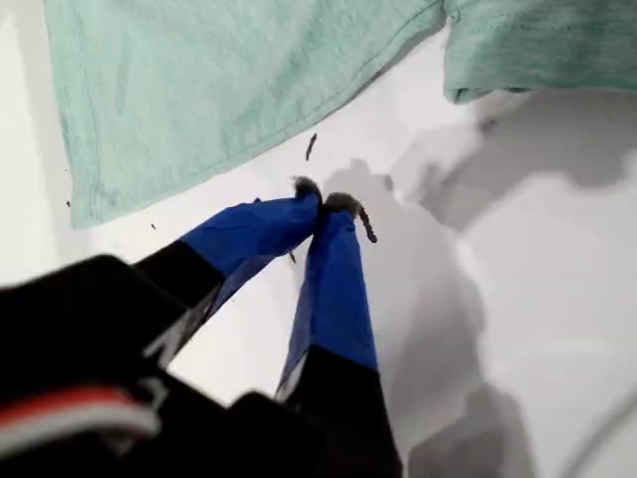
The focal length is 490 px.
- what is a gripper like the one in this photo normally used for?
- grabbing and moving things
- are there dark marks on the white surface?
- yes, there are a few dark marks on it.
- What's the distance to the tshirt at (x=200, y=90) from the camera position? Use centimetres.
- Approximately 23.7cm
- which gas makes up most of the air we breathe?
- nitrogen
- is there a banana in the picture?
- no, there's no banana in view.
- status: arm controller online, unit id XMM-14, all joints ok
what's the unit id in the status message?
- the unit id is XMM-14.
